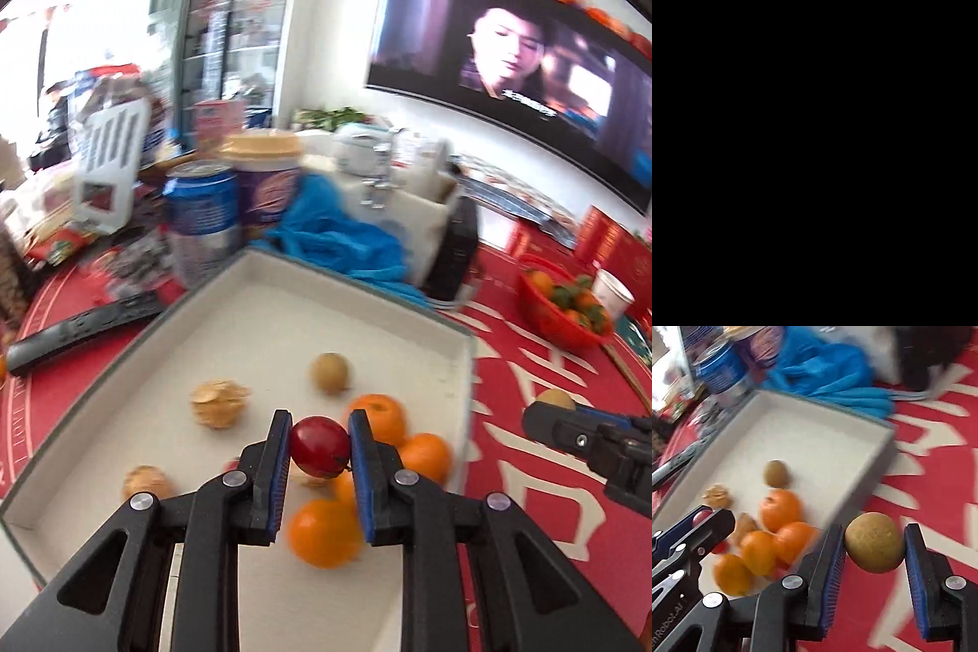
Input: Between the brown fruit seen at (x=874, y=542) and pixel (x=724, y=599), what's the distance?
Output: My estimate is 2.5 inches.
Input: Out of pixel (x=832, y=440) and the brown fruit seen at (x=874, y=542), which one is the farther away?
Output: The farther one is pixel (x=832, y=440).
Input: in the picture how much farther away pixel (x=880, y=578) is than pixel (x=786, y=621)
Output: By about 4.6 inches.
